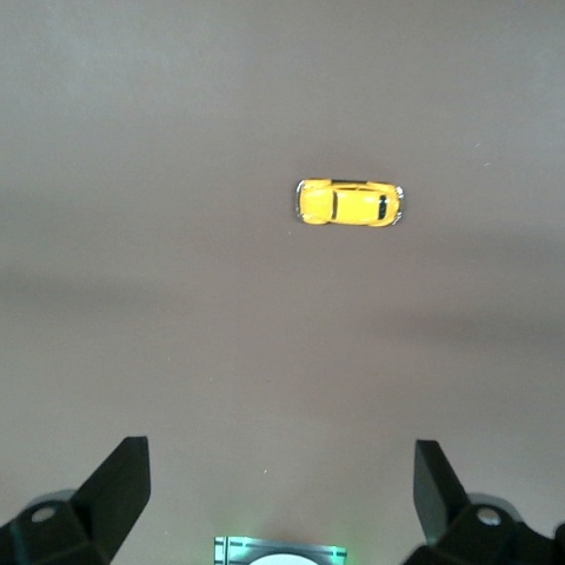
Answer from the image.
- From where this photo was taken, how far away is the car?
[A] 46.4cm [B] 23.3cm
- A
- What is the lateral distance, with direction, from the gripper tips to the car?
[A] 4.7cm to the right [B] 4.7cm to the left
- A
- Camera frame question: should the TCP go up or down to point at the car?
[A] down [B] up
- B
